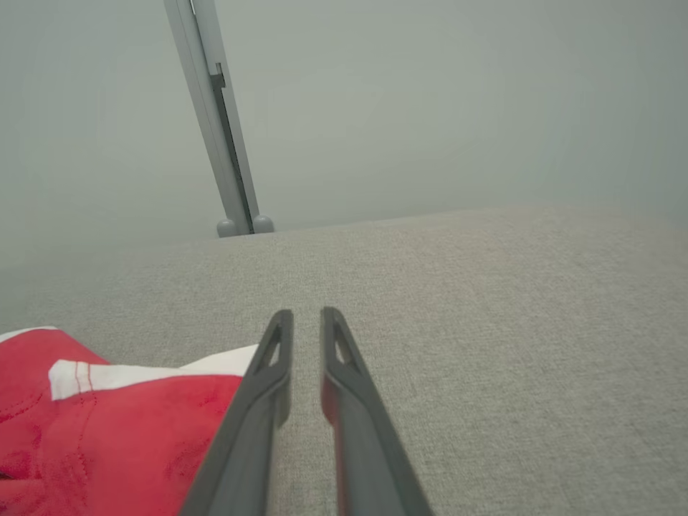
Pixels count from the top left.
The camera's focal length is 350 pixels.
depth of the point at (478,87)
609 mm
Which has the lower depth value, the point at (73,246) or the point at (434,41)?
the point at (434,41)
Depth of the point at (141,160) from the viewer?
614 mm
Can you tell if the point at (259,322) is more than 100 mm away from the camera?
yes
